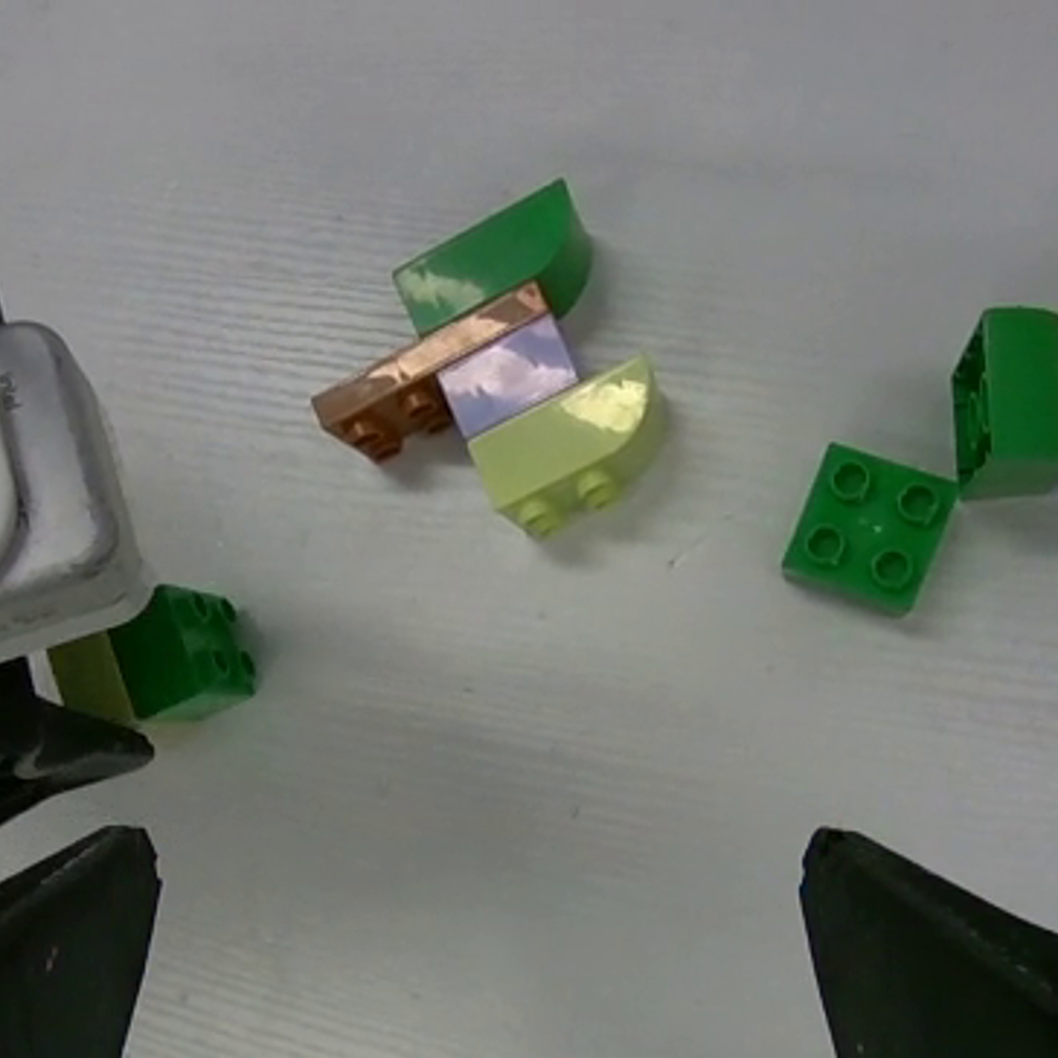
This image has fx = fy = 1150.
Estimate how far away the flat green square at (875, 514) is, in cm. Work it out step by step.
True size ≈ 3.3 cm
Edge pixels: (843, 600), (894, 464)
Size in the image = √((894 − 843)² + (600 − 464)²) = 145 px
Depth = focal length × true size / size in the image = 1150 × 3.3 / 145 = 26.2 cm
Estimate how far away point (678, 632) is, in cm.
29.2
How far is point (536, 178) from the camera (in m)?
0.304
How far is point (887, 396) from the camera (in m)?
0.280
